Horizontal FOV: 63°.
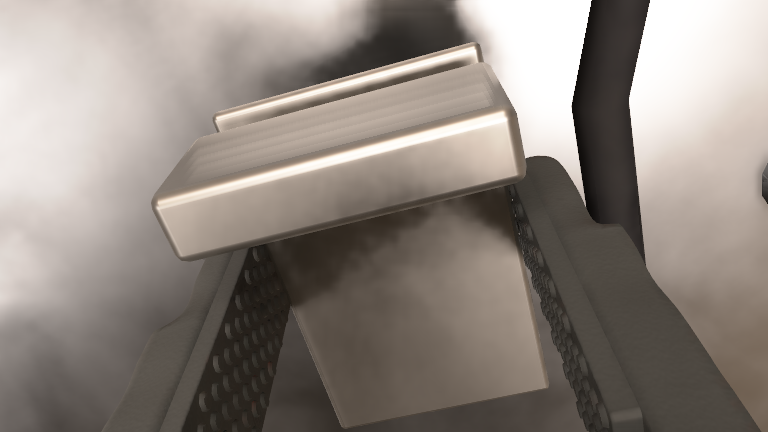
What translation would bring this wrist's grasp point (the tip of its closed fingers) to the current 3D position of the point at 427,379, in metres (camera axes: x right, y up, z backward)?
(0.009, -0.039, -0.007)

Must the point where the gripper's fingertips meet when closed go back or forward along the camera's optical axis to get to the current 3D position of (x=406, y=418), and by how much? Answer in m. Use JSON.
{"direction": "forward", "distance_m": 0.062}

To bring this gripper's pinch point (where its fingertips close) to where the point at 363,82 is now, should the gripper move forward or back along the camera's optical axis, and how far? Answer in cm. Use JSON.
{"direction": "back", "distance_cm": 2.7}

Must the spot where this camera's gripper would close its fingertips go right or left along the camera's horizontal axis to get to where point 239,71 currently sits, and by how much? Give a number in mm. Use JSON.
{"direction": "left", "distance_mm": 37}

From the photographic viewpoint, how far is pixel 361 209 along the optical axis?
90mm

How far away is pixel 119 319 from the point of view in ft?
0.619

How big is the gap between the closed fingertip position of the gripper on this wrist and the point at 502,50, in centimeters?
4.8

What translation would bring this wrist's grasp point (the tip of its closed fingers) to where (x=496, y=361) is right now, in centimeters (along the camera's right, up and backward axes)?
(2.5, -3.4, -0.4)

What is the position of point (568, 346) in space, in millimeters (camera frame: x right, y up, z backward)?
(26, -18, -88)

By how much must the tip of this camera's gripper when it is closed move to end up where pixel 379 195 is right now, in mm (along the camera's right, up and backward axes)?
(-2, 3, 57)

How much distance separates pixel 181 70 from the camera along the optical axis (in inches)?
5.98

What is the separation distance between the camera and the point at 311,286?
0.463 ft

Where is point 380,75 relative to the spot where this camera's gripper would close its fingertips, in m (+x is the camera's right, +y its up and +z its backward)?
(-0.002, 0.027, 0.028)

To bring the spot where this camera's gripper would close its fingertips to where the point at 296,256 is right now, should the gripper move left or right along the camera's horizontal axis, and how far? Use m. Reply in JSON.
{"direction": "left", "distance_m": 0.021}

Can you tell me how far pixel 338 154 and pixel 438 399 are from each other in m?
0.090

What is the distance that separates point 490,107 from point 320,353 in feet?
0.282

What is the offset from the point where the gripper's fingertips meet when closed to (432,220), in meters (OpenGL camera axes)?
(0.009, 0.000, 0.013)

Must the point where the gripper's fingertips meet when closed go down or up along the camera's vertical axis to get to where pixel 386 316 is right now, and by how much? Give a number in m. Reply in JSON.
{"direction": "down", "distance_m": 0.023}

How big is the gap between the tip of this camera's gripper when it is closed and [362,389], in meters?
0.044

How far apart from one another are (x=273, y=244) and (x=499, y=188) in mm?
50
